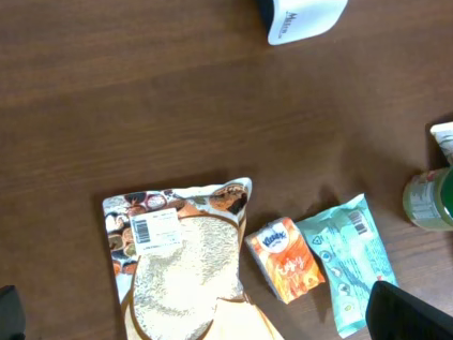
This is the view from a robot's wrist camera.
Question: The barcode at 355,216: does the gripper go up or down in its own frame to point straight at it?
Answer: down

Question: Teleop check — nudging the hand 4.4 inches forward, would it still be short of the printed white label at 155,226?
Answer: Yes.

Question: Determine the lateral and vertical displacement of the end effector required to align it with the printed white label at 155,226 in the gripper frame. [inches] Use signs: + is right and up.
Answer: -1.7, -5.1

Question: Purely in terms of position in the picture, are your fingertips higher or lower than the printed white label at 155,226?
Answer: Lower.

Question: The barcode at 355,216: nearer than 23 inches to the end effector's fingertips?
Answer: Yes.

